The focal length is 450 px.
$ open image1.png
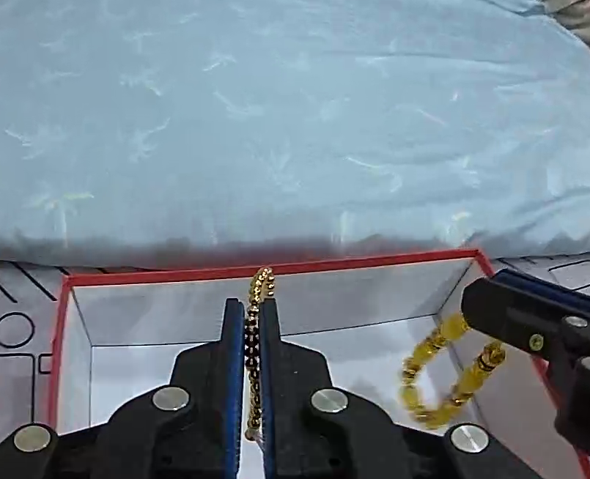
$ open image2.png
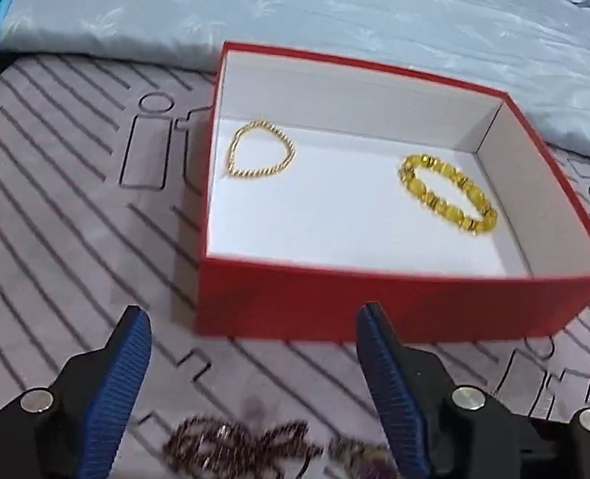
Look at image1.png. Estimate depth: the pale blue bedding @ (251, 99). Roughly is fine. 15 inches.
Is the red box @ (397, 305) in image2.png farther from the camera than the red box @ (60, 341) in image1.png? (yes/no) Yes.
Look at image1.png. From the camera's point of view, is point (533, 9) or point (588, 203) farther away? Point (533, 9).
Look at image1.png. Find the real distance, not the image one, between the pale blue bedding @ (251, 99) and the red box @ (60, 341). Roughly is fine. 11 inches.
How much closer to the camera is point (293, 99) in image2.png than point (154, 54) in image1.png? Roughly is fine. 3 inches.
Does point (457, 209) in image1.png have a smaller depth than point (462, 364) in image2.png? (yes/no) No.
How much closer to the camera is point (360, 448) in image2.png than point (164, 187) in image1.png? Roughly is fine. 3 inches.
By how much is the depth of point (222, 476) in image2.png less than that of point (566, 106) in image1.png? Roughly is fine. 15 inches.
